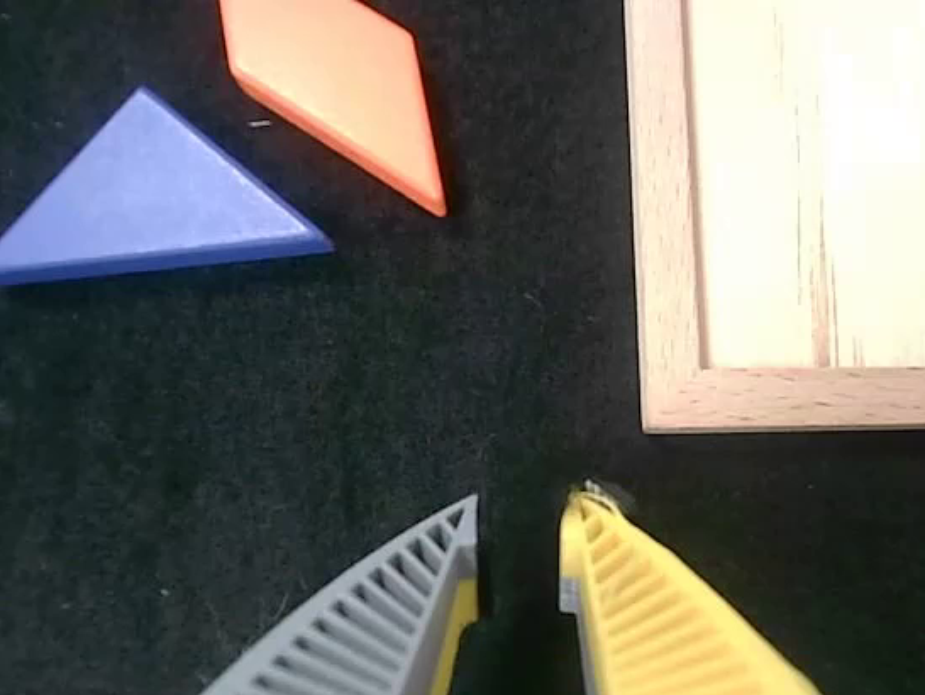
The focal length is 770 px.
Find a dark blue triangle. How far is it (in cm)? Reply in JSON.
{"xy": [151, 199], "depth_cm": 13.9}
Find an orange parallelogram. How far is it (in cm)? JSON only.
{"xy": [327, 63], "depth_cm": 14.1}
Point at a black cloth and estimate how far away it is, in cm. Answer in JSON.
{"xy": [219, 433], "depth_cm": 14.2}
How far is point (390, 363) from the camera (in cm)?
14.2
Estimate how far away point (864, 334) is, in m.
0.138
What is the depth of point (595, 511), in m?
0.125
